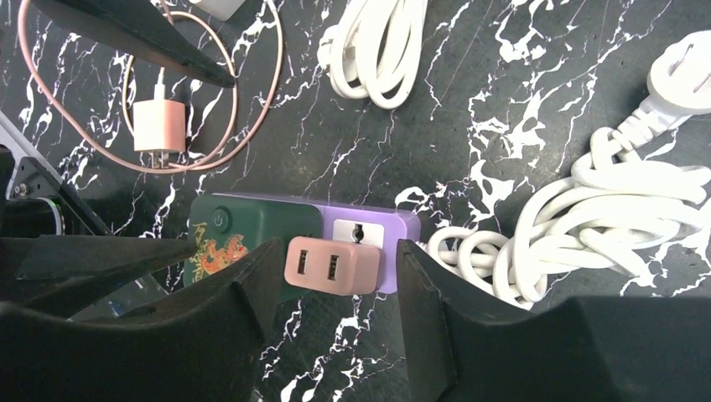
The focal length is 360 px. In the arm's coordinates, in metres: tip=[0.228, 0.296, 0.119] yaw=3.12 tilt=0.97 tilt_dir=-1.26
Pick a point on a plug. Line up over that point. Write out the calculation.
Plug: pixel (332, 267)
Spot straight below the gripper: (410, 233)
Gap right in the image ~ -0.018 m
Gap up in the image ~ -0.012 m
Image right, in the arm's axes = (cos(yaw), sin(yaw)) = (cos(3.12), sin(3.12)) = (-1.000, 0.022)
Image up, in the arm's axes = (-sin(yaw), cos(yaw)) = (-0.022, -1.000)
Move = gap right * image right + gap up * image up = -0.018 * (-1.000, 0.022) + (-0.012) * (-0.022, -1.000) = (0.018, 0.012) m
Target = tip + move = (0.228, 0.296) + (0.018, 0.012) = (0.246, 0.308) m
Length of the move = sqrt(0.018**2 + 0.012**2) = 0.022 m
Lined up to begin with (within 0.02 m)? 0.022 >= 0.02, so no
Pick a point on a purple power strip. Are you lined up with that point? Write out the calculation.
Purple power strip: pixel (398, 222)
Spot straight below the gripper: (410, 233)
Gap right in the image ~ 0.002 m
Gap up in the image ~ 0.009 m
Image right, in the arm's axes = (cos(yaw), sin(yaw)) = (cos(3.12), sin(3.12)) = (-1.000, 0.022)
Image up, in the arm's axes = (-sin(yaw), cos(yaw)) = (-0.022, -1.000)
Move = gap right * image right + gap up * image up = 0.002 * (-1.000, 0.022) + 0.009 * (-0.022, -1.000) = (-0.002, -0.009) m
Target = tip + move = (0.228, 0.296) + (-0.002, -0.009) = (0.226, 0.287) m
Length of the move = sqrt((-0.002)**2 + (-0.009)**2) = 0.009 m
Lined up (within 0.02 m)? 0.009 < 0.02, so yes
